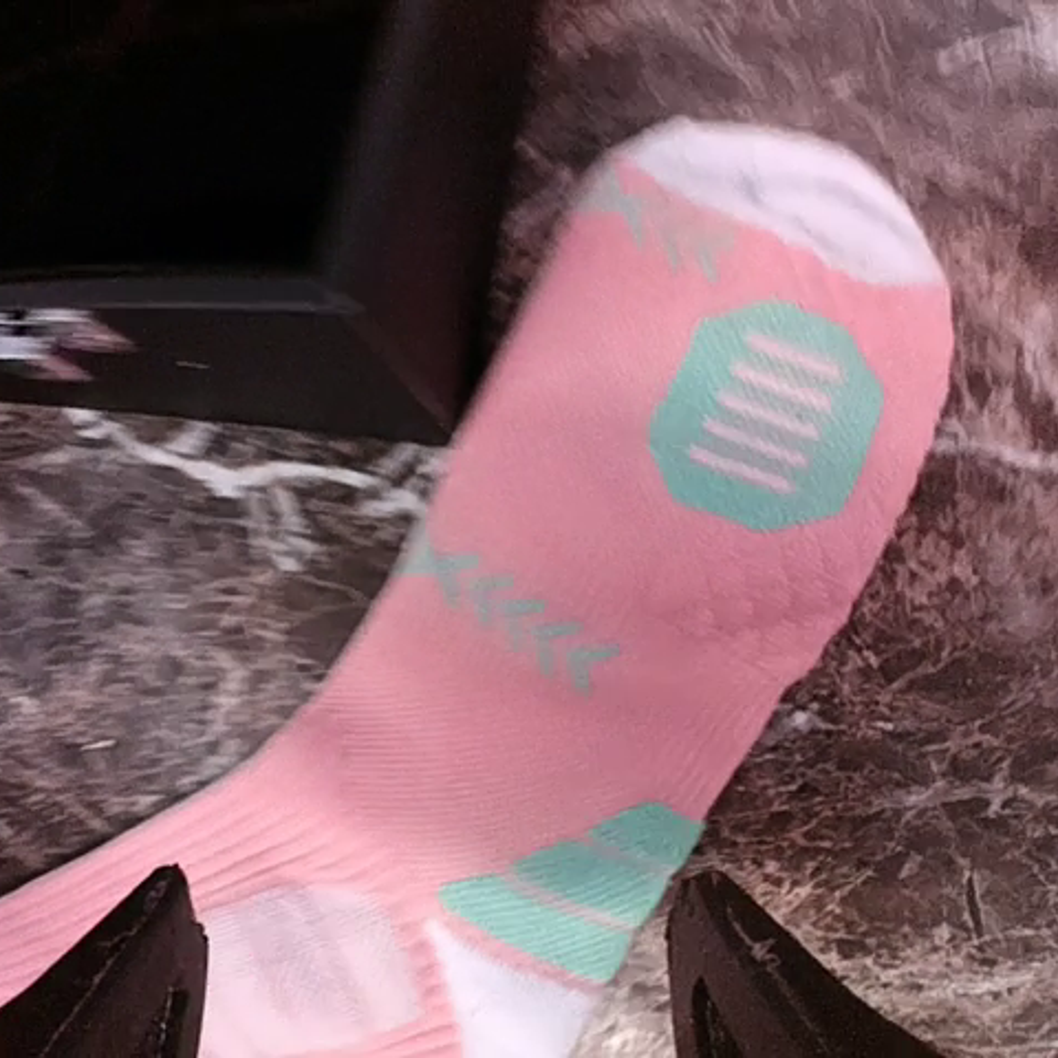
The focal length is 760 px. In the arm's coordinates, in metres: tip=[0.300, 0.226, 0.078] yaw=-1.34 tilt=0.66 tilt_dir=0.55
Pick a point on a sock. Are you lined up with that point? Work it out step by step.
Sock: at (428, 871)
Going straight down, the gripper lands at: (509, 829)
Gap right in the picture ≈ -0.017 m
Gap up in the picture ≈ -0.010 m
Picture right, in the arm's axes = (cos(yaw), sin(yaw)) = (cos(-1.34), sin(-1.34)) = (0.229, -0.973)
Picture up, in the arm's axes = (-sin(yaw), cos(yaw)) = (0.973, 0.229)
Move = gap right × picture right + gap up × picture up = -0.017 × (0.229, -0.973) + (-0.010) × (0.973, 0.229) = (-0.014, 0.014) m
New position = tip + move = (0.300, 0.226) + (-0.014, 0.014) = (0.286, 0.240) m
Length of the move = √((-0.014)² + 0.014²) = 0.01980 m
Lined up (within 0.02 m)? 0.01980 < 0.02, so yes
